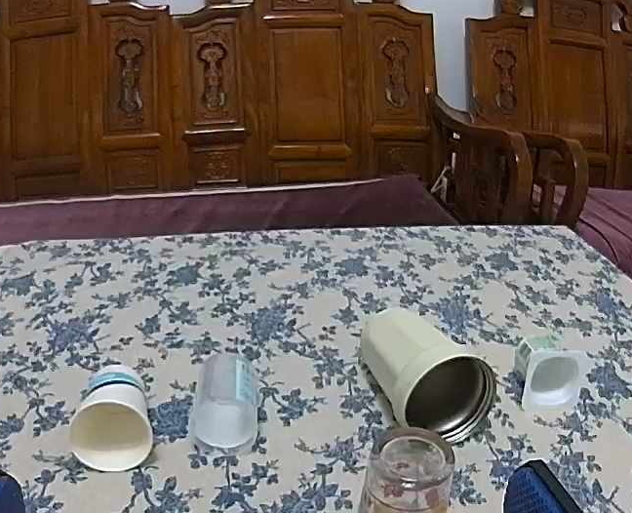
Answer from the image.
In this image, the depth of pixel [44, 205] is roughly 1.4 m.
In this image, the depth of pixel [304, 384] is roughly 0.6 m.
In this image, the depth of pixel [582, 79] is roughly 1.6 m.
In this image, the depth of pixel [288, 29] is roughly 1.5 m.
In this image, the depth of pixel [472, 396] is roughly 0.5 m.
